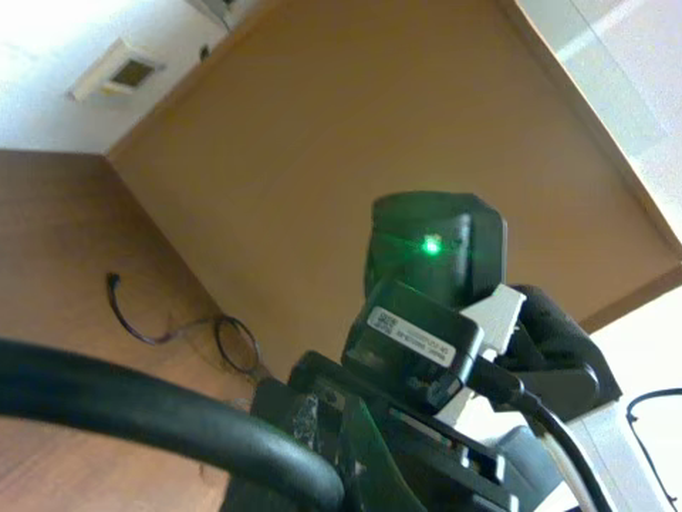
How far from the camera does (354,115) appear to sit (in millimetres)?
879

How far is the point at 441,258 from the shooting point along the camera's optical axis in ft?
0.774

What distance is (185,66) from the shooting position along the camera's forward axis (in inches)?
34.50

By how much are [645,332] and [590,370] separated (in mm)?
2006

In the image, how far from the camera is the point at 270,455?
60mm

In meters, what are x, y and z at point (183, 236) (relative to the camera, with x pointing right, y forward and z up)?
(-0.334, 0.980, 0.041)

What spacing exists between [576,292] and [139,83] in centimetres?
87.6

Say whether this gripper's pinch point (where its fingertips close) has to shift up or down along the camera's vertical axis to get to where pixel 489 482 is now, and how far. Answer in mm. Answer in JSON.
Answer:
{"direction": "down", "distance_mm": 58}

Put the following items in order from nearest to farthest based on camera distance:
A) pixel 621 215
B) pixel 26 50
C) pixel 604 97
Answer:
pixel 26 50 < pixel 621 215 < pixel 604 97

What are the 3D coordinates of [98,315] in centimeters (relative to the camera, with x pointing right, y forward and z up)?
(-36.0, 68.0, -8.8)

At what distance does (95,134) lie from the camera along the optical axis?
878mm

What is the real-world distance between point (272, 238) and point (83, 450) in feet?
1.702

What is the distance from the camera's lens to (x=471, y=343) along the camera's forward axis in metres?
0.155

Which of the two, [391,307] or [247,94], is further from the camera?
[247,94]

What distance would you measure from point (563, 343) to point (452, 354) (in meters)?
0.142

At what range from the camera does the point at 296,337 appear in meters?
0.973

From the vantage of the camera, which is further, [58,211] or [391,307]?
[58,211]

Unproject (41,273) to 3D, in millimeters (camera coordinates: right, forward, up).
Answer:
(-416, 634, -25)

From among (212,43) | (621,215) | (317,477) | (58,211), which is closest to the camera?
(317,477)

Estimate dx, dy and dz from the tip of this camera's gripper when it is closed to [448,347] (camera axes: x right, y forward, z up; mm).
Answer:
(37, 59, 3)

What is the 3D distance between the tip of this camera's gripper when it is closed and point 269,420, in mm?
98

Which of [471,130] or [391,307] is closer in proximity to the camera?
[391,307]

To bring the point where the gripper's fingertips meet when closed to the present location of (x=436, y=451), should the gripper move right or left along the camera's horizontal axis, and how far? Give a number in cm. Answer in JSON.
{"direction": "right", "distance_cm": 4.1}

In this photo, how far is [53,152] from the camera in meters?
0.823

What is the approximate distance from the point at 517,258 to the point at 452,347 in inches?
30.38

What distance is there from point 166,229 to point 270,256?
236mm

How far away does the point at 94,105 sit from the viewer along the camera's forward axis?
787 mm
